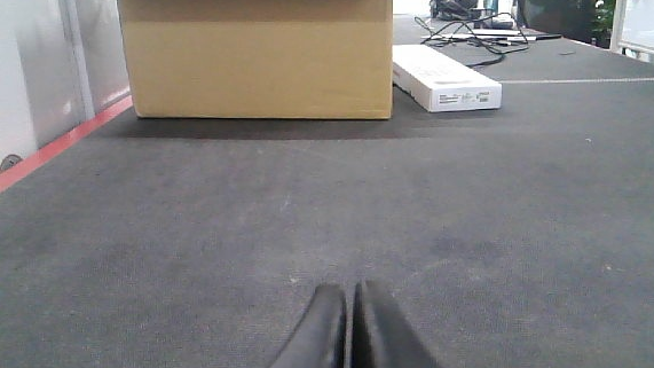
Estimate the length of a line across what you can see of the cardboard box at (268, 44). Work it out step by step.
True size ≈ 44.4 cm
Edge pixels: (123, 43), (390, 45)
Size in pixels = √((390 − 123)² + (45 − 43)²) = 267 px
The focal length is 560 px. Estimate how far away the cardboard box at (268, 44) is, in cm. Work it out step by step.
Depth = focal length × true size / size in pixels = 560 × 44.4 / 267 = 93.1 cm
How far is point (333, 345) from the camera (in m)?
0.091
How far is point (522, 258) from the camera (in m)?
0.521
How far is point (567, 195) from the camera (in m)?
0.664
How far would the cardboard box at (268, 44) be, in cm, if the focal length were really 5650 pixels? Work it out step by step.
Depth = focal length × true size / size in pixels = 5650 × 44.4 / 267 = 939.6 cm
